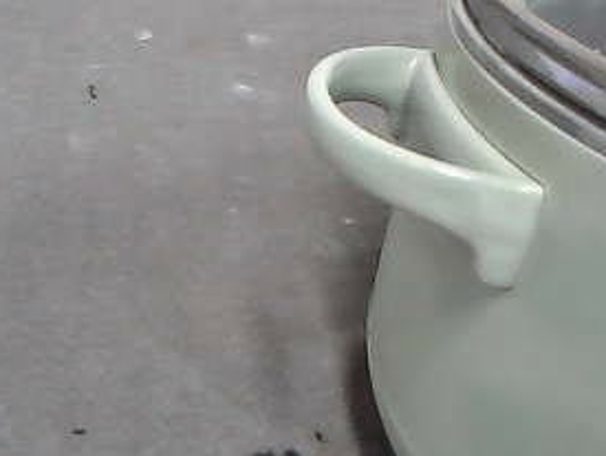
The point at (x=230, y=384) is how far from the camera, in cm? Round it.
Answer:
32 centimeters
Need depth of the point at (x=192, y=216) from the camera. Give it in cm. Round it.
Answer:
41 centimeters
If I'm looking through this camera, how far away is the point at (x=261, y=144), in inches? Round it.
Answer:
18 inches
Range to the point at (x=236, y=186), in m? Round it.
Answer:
0.43 meters
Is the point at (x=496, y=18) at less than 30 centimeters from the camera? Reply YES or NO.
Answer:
YES
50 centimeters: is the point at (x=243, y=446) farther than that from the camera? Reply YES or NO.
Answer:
NO
